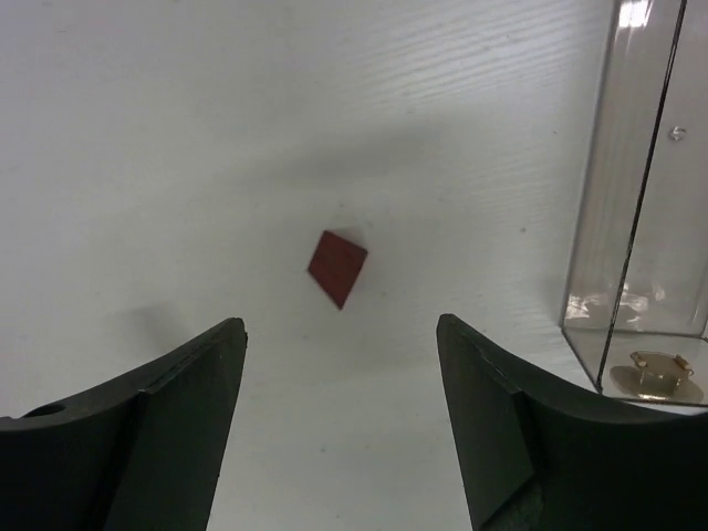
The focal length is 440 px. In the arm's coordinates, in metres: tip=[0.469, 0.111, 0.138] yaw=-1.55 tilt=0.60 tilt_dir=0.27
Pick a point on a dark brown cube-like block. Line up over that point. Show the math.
Dark brown cube-like block: at (337, 260)
Spot straight below the gripper: (380, 244)
Gap right in the image ≈ -0.023 m
Gap up in the image ≈ -0.008 m
Image right, in the arm's axes = (cos(yaw), sin(yaw)) = (cos(-1.55), sin(-1.55)) = (0.021, -1.000)
Image up, in the arm's axes = (-sin(yaw), cos(yaw)) = (1.000, 0.021)
Move = gap right × image right + gap up × image up = -0.023 × (0.021, -1.000) + (-0.008) × (1.000, 0.021) = (-0.008, 0.023) m
Goal = tip + move = (0.469, 0.111) + (-0.008, 0.023) = (0.461, 0.134) m
Distance to move = √((-0.008)² + 0.023²) = 0.024 m
Lined up before the move (within 0.02 m)? 0.024 ≥ 0.02, so no
